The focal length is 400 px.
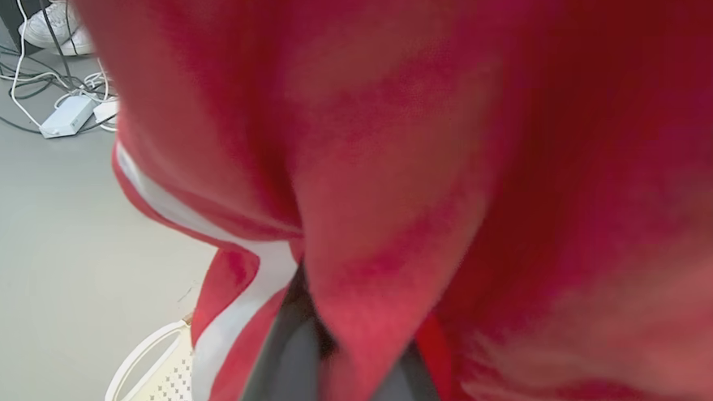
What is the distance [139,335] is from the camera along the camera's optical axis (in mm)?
602

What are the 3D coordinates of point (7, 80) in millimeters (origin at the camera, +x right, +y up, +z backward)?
(-1203, 417, -1311)

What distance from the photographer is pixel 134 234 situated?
0.776m

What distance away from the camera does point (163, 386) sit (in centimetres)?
44.7

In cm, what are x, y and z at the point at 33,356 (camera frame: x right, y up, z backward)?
(-50.0, -24.0, -57.1)

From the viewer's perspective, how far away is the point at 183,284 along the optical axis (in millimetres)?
683

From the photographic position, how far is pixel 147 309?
2.106 feet

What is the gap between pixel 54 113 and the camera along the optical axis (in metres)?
1.090

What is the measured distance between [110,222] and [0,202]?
291 mm

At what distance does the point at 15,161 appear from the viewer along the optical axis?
0.958 m

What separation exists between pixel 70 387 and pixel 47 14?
1.332 meters

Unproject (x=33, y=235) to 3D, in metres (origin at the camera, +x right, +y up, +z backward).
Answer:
(-0.655, -0.070, -0.766)

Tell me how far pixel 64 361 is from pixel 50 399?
60 millimetres

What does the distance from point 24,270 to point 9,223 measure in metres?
0.170

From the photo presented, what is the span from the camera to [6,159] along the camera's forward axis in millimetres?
963

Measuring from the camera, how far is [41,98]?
120.9 cm
